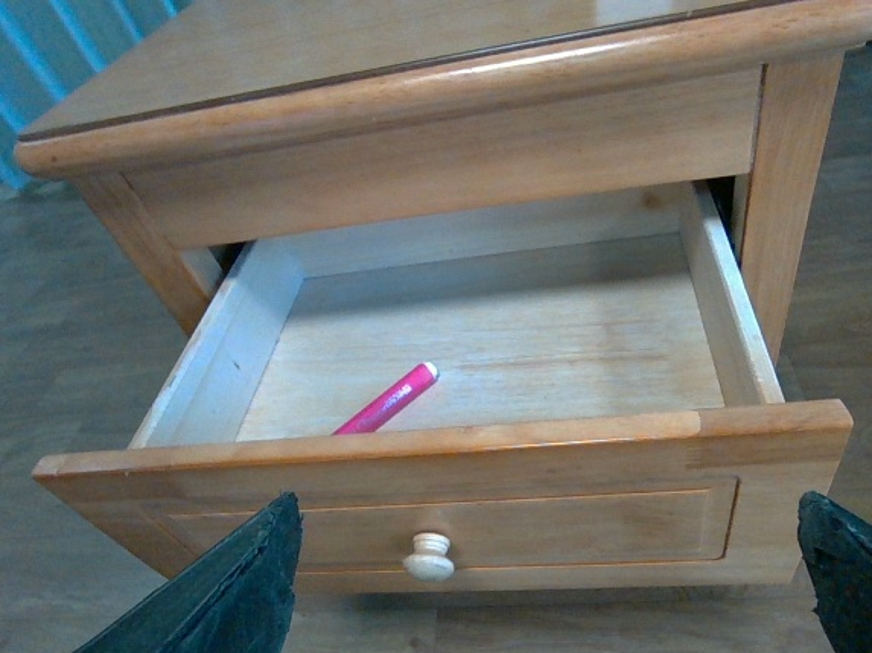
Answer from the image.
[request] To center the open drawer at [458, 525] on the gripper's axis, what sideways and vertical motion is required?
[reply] 2.3 cm to the left, 14.4 cm down
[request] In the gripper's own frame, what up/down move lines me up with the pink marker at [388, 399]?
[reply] 15.3 cm down
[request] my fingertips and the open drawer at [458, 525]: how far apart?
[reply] 20.5 cm
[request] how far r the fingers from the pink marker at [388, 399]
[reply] 32.3 cm
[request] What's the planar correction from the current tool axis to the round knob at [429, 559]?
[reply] 3.7 cm to the left, 15.3 cm down
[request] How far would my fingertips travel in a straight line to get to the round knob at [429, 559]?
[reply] 20.4 cm
